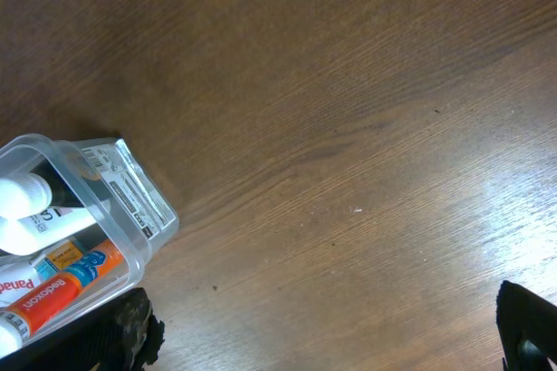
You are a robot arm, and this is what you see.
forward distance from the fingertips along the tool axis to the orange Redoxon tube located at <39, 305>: 12 centimetres.
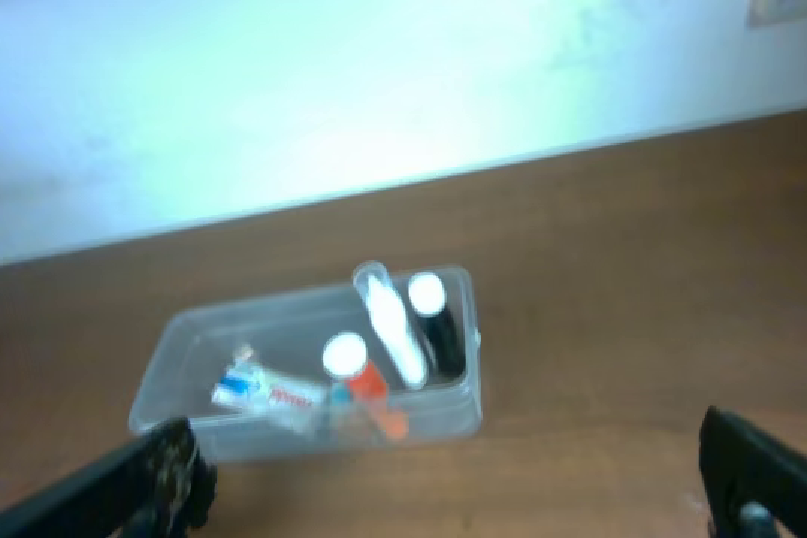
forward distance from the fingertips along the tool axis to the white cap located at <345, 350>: 24 centimetres.
